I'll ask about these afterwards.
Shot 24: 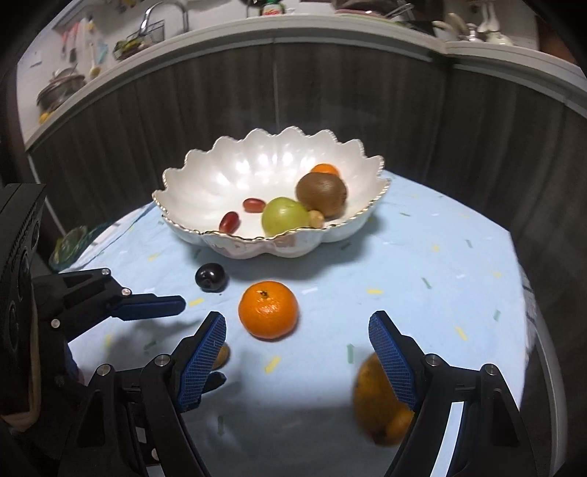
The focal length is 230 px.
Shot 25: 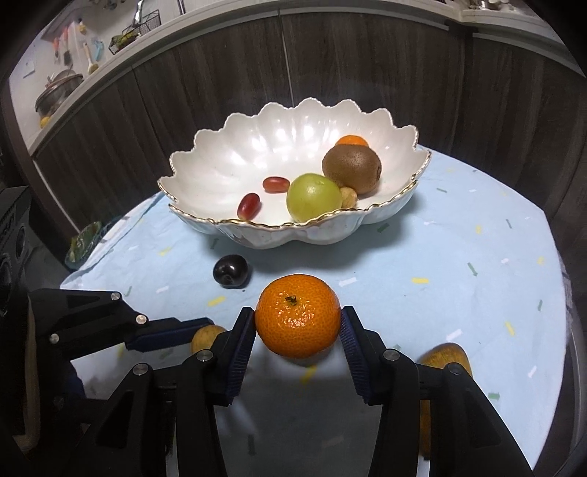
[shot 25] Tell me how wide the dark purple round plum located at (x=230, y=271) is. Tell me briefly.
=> The dark purple round plum located at (x=230, y=271): about 32 mm.
